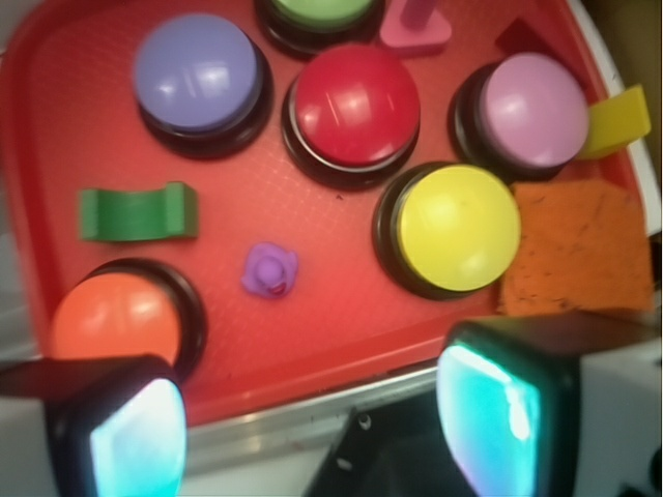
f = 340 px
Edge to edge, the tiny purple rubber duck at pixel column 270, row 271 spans 2.9 centimeters.
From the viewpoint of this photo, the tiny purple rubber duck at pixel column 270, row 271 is 19.4 centimeters away.
